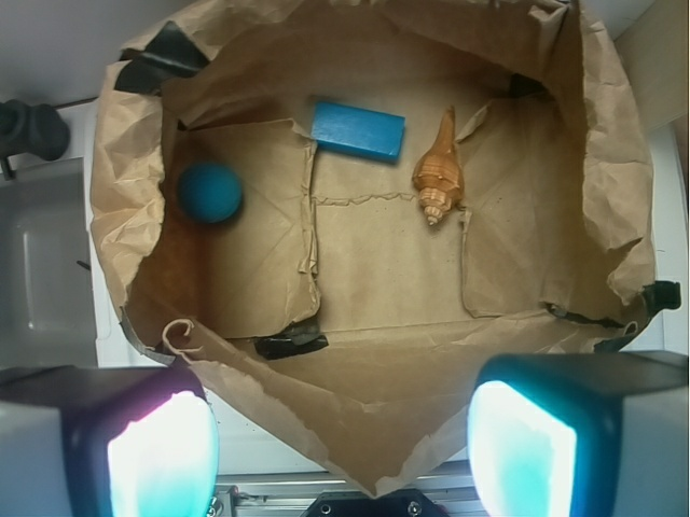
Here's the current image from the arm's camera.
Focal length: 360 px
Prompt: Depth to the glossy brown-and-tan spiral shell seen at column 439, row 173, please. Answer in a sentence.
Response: The camera is separated from the glossy brown-and-tan spiral shell seen at column 439, row 173 by 8.9 inches.

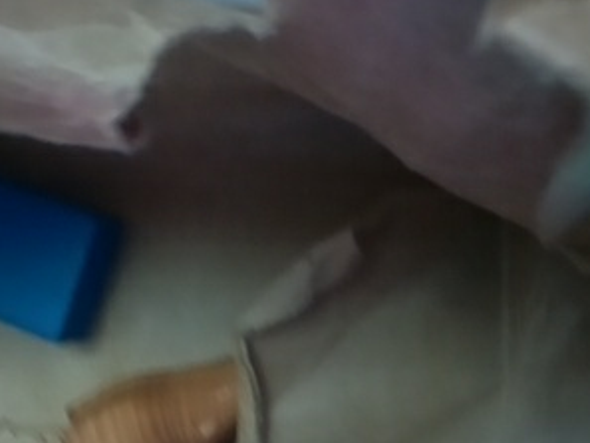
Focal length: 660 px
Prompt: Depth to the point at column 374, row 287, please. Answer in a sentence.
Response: The camera is separated from the point at column 374, row 287 by 5.5 inches.

